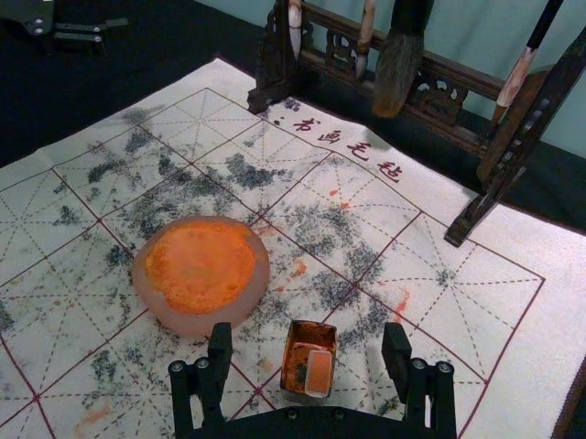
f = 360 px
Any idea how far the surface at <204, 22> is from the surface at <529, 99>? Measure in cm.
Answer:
About 49.3 centimetres
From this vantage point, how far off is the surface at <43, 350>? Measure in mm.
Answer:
About 242 millimetres
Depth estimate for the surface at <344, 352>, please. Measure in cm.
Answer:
About 23.6 centimetres
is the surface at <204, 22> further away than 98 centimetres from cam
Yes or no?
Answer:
No
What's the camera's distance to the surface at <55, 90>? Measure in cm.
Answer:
About 44.4 centimetres
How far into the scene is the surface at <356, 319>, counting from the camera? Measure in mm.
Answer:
About 248 millimetres
